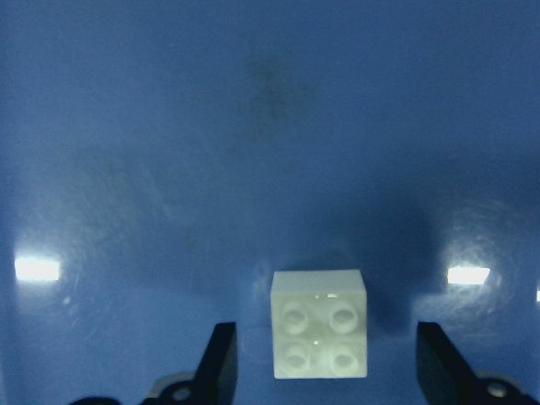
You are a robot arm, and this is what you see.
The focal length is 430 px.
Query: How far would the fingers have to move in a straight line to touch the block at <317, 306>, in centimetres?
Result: The block at <317, 306> is 2 centimetres away.
